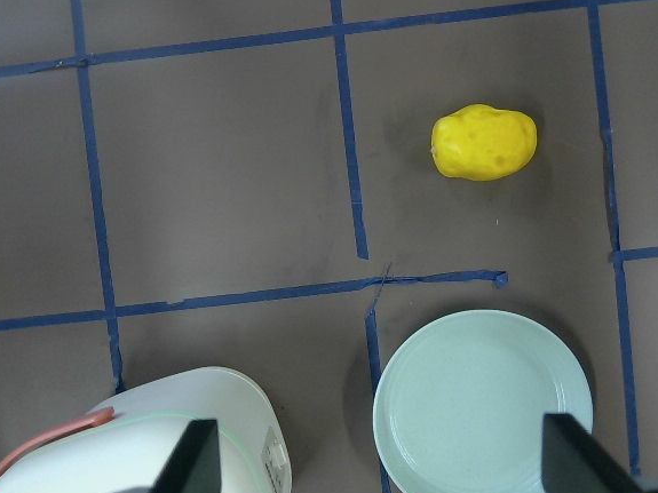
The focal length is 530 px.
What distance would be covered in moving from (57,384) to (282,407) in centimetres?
21.7

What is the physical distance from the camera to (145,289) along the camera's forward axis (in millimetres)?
507

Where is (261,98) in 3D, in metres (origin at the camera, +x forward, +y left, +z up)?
(0.490, 0.063, 0.137)

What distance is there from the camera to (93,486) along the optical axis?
0.334 metres

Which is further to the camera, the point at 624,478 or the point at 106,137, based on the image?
the point at 106,137

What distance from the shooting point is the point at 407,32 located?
18.94 inches

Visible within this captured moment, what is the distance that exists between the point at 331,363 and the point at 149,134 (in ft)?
0.902

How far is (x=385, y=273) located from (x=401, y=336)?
0.202 feet

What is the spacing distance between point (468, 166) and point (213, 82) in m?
0.246

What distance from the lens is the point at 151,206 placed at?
0.501 meters

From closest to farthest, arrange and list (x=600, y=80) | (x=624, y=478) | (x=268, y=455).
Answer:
(x=624, y=478)
(x=268, y=455)
(x=600, y=80)

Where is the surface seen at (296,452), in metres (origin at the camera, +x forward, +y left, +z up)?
(0.511, 0.030, -0.197)

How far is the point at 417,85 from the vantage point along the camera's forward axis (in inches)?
19.05

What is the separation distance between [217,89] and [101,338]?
26.0 centimetres

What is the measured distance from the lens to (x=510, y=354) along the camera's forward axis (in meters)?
0.488

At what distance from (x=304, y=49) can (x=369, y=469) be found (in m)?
0.401

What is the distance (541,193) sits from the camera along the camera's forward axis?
486 millimetres

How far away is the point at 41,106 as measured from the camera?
19.60 inches

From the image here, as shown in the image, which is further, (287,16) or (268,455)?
(287,16)

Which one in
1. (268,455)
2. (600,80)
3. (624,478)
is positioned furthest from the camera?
(600,80)

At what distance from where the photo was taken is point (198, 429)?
0.457ft

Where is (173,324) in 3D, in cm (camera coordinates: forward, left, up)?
(50.7, 14.7, -7.4)
